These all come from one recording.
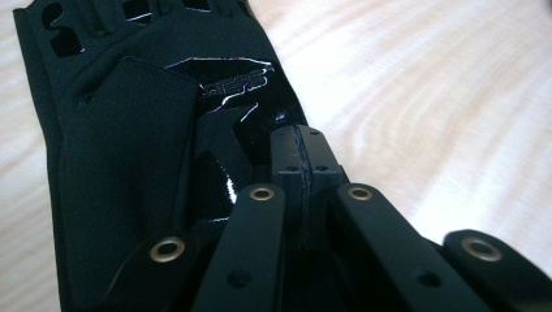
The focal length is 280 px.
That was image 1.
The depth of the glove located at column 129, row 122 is 3.9 inches.
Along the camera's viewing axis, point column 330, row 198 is 3.2 inches out.
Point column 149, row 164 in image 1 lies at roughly 3.8 inches from the camera.
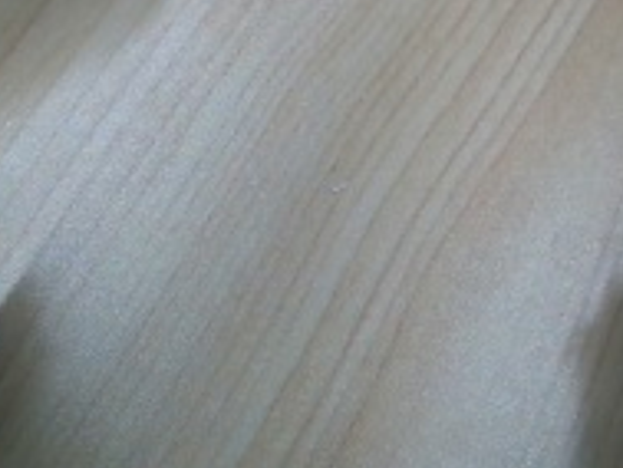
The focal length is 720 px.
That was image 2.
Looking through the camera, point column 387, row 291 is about 3.9 inches away.
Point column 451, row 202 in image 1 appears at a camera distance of 4.5 inches.
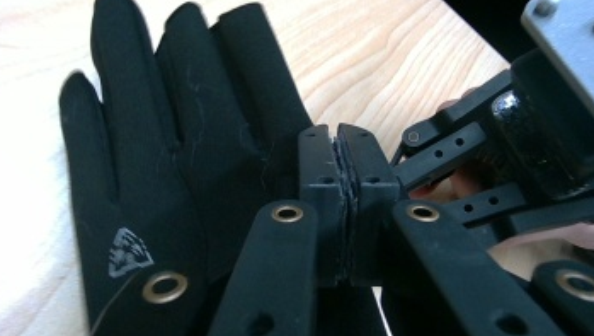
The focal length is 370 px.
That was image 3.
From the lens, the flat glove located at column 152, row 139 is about 6.7 inches away.
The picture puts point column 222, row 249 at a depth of 6.4 inches.
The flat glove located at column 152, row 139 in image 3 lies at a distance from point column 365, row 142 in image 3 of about 4.2 inches.
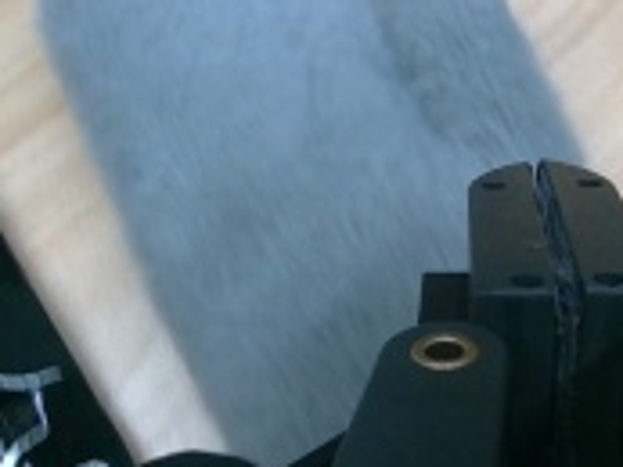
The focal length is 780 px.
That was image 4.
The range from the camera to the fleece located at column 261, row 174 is 7.1 inches.
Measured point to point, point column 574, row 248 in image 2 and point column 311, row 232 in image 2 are 1.5 inches apart.
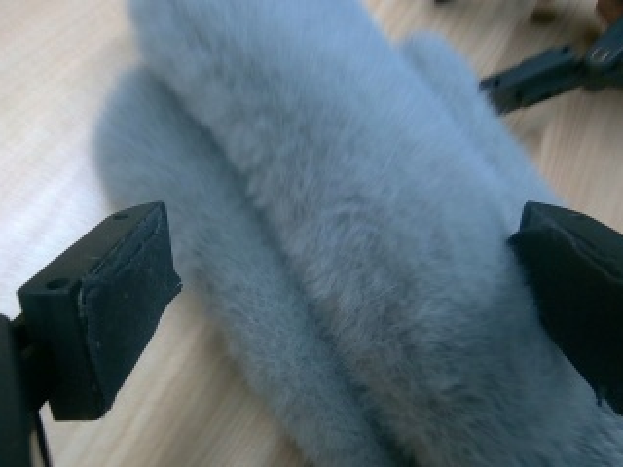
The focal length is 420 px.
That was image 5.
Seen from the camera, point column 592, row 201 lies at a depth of 7.7 inches.
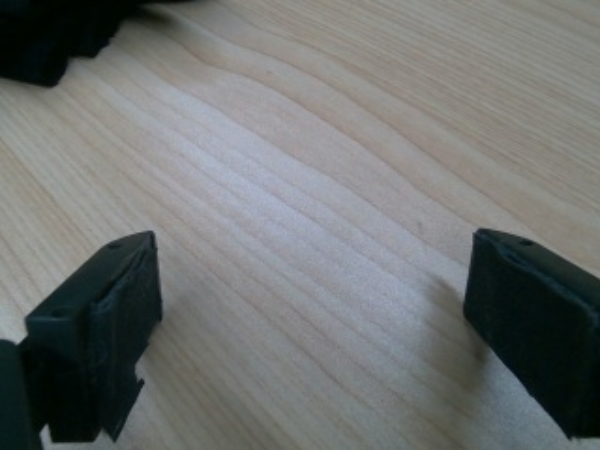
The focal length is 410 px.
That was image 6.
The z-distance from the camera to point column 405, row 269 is 4.3 inches.
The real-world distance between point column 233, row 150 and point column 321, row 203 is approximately 1.3 inches.
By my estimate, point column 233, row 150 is 5.0 inches from the camera.
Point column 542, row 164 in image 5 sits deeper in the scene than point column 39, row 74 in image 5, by 2.1 inches.
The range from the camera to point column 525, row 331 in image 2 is 3.8 inches.
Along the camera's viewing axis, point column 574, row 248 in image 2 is 4.0 inches out.
